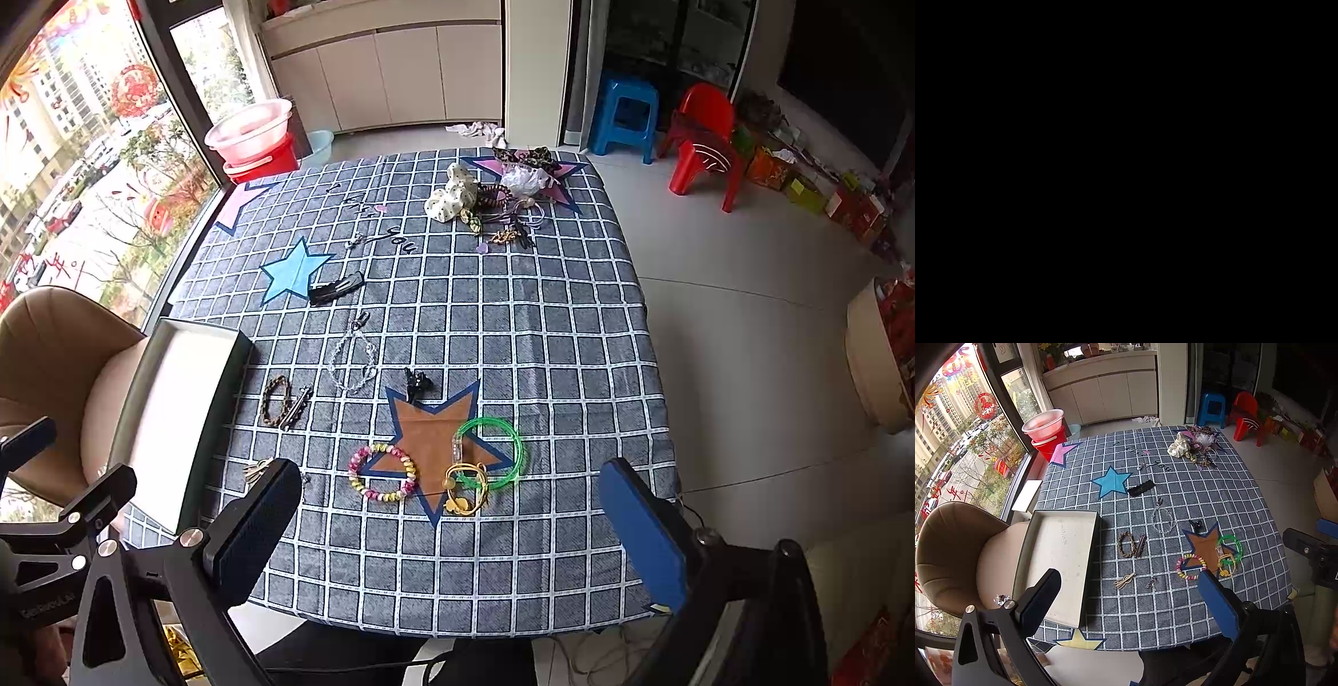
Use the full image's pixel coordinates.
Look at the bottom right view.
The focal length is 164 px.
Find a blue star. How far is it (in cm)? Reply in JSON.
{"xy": [1112, 481], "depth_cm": 49.9}
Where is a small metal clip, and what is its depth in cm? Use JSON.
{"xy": [1140, 545], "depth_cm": 38.6}
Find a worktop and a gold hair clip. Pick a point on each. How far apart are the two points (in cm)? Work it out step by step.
Worktop: at (1205, 501), depth ≈ 43.0 cm
Gold hair clip: at (1124, 580), depth ≈ 35.8 cm
Offset across the image ≈ 30.1 cm
Depth offset = 43.0 − 35.8 = 7.2 cm
Straight-line distance = √(offset across the image² + depth offset²) = √(30.1² + 7.2²) = 30.9 cm
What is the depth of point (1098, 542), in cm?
41.1
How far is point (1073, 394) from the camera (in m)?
1.252
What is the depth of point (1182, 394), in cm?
119.8
